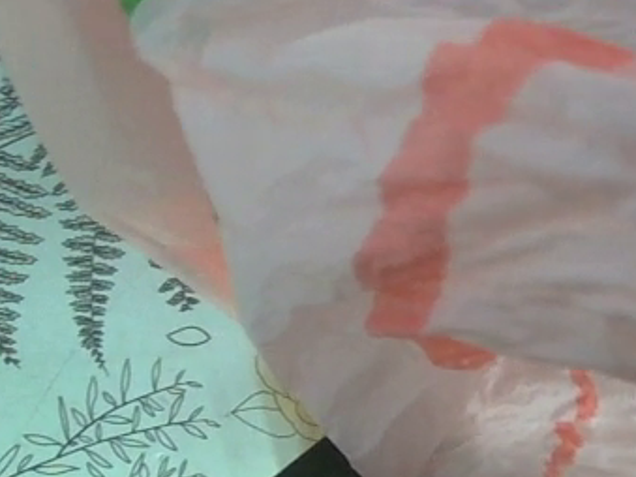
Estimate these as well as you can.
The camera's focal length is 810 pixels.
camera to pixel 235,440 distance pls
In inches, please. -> 7.6 in from the camera.
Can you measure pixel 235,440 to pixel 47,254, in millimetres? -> About 60 mm.
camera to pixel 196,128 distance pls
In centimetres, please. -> Its depth is about 18.0 cm.
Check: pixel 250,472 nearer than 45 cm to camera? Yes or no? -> Yes
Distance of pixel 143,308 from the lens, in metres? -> That's 0.188 m.
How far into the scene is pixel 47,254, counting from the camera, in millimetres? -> Looks like 184 mm.
